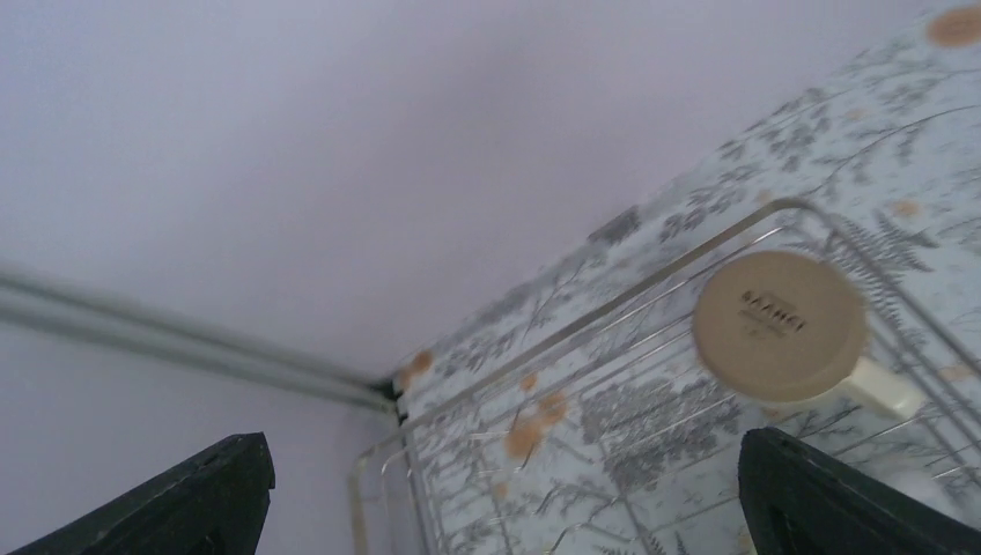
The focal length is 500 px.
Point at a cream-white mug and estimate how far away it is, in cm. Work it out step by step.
Location: (777, 323)
Edge pixels: (805, 408), (816, 260)
Size in the image = √((816 − 805)² + (408 − 260)²) = 148 px
Physical size ≈ 8.5 cm
Distance from the camera = focal length × physical size / size in the image = 500 × 8.5 / 148 = 28.7 cm
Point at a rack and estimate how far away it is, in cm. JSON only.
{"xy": [618, 486], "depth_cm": 40.5}
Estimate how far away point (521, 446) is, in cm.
46.5
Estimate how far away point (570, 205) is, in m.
0.476
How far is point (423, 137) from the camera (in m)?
0.368
